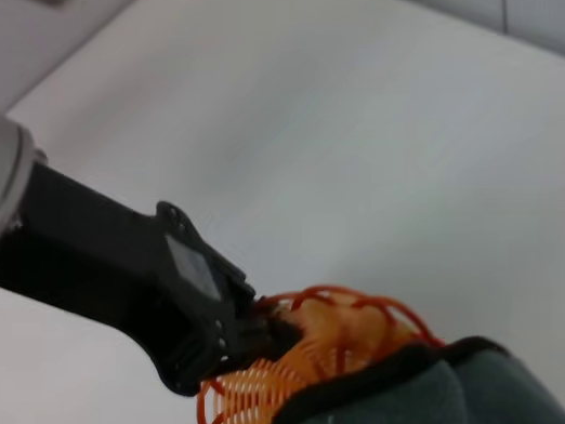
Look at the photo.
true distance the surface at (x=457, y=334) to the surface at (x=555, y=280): 5.9 cm.
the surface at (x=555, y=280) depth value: 36.5 cm.
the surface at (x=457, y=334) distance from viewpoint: 36.7 cm.
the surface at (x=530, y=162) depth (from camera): 39.9 cm.
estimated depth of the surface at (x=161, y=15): 57.7 cm.
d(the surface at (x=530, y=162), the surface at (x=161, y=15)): 33.6 cm.
